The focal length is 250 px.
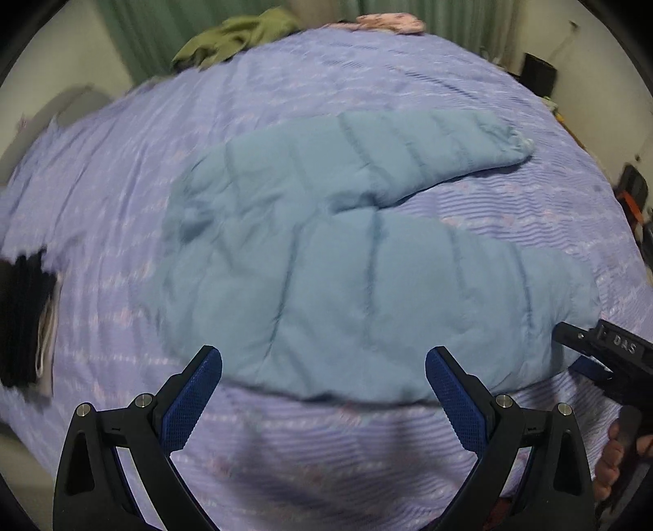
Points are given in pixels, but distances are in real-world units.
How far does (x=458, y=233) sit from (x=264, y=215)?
0.167m

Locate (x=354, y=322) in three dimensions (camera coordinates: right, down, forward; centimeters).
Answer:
(2.1, 3.0, 16.6)

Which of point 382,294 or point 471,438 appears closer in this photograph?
point 471,438

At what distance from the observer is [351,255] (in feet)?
0.600

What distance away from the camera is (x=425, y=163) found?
0.804ft

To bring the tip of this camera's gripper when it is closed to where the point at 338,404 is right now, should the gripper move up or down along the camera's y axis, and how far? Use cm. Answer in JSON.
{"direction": "down", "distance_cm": 6.1}

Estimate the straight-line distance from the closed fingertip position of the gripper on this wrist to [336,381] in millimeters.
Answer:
42

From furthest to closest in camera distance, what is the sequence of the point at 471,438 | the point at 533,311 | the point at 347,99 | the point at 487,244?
the point at 347,99, the point at 487,244, the point at 533,311, the point at 471,438

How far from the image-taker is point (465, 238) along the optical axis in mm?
183

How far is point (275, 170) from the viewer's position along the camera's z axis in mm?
240

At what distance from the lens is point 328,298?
0.568 ft

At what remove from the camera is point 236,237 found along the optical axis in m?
0.202

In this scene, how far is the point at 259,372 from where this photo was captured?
167 mm

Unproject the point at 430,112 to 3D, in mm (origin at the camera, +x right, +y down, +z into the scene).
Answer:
(154, -237, 279)

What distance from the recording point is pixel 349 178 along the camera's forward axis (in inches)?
9.10

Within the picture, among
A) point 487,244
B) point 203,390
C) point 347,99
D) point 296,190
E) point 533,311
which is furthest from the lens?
point 347,99

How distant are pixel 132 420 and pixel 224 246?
0.541 ft

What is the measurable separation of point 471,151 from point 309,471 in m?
0.377

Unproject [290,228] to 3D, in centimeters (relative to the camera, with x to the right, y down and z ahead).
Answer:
(-2.6, -4.0, 20.1)

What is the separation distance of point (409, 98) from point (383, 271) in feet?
1.185

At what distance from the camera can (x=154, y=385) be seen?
0.643ft

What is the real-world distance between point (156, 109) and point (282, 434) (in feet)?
2.648

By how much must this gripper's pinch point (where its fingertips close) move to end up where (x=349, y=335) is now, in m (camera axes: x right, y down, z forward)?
(0.018, 0.004, 0.033)

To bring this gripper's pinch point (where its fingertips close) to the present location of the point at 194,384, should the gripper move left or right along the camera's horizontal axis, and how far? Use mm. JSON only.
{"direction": "left", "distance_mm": 49}

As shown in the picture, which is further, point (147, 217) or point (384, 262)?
point (147, 217)

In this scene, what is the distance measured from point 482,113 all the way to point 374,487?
482 millimetres

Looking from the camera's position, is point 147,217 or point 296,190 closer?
point 296,190
